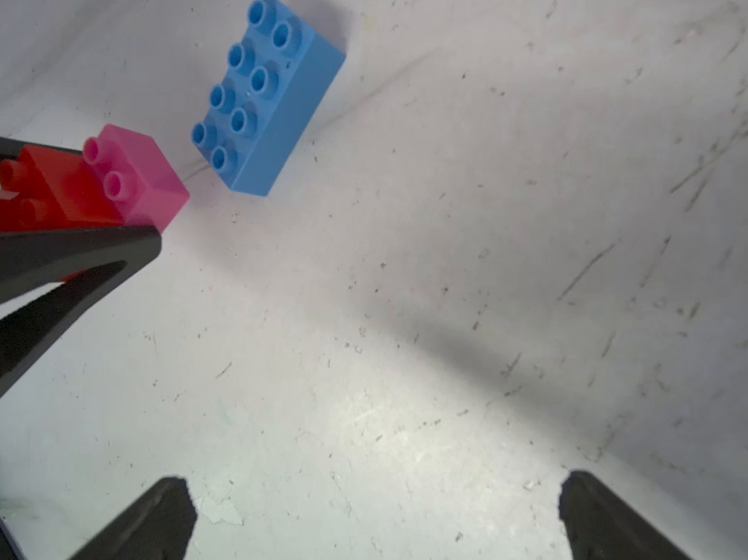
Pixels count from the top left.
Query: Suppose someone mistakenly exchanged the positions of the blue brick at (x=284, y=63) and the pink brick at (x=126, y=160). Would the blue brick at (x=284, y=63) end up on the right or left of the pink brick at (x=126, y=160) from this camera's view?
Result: Left.
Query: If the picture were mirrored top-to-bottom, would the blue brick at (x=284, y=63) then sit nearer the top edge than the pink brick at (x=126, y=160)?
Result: No.
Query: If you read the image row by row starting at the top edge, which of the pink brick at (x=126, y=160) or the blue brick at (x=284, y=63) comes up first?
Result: The blue brick.
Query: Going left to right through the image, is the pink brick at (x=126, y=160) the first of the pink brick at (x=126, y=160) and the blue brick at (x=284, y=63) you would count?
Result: Yes.
